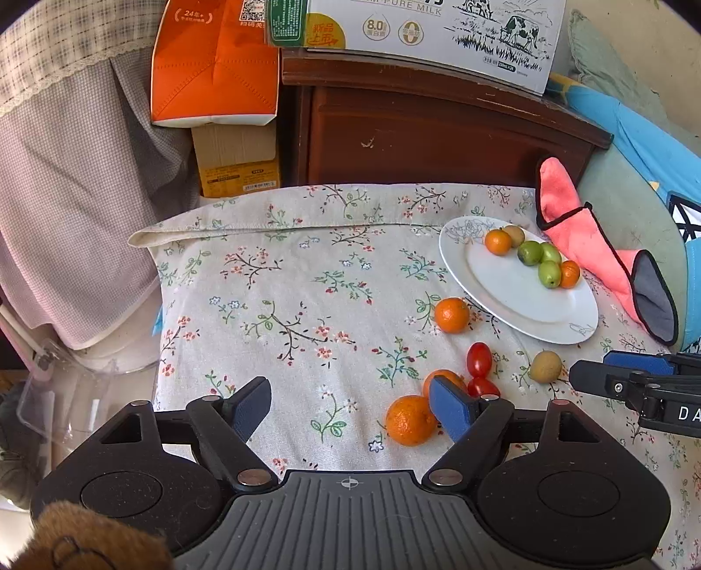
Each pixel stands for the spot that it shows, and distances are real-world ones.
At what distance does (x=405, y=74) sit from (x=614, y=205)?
1.268 feet

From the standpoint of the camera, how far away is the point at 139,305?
1.502 feet

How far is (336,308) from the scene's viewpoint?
10.62 inches

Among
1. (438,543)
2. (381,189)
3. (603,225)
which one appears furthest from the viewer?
(603,225)

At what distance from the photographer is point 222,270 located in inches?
11.17

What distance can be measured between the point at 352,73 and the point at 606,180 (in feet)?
1.410

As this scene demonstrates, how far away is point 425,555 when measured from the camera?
4.0 cm

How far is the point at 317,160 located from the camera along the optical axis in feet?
1.117

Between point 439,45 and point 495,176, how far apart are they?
194 mm

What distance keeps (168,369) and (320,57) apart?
30.6 centimetres

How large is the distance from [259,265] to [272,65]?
0.265 m

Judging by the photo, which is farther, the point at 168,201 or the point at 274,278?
the point at 168,201

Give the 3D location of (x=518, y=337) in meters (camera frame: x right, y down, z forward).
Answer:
(0.151, 0.031, 0.269)

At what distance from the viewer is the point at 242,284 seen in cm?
27.6

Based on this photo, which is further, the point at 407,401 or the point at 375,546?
the point at 407,401

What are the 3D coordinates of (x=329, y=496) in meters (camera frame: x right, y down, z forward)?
(-0.004, 0.037, 0.056)

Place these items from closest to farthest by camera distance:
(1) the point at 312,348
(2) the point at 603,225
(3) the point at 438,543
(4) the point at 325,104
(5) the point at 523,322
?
(3) the point at 438,543 → (1) the point at 312,348 → (5) the point at 523,322 → (4) the point at 325,104 → (2) the point at 603,225

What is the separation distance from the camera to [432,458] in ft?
0.634

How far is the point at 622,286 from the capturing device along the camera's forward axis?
1.091 feet

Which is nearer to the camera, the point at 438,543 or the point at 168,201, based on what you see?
the point at 438,543

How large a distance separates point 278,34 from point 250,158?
0.198 metres

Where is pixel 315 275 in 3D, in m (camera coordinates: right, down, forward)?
(-0.033, -0.025, 0.293)

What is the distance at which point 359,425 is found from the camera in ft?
0.669
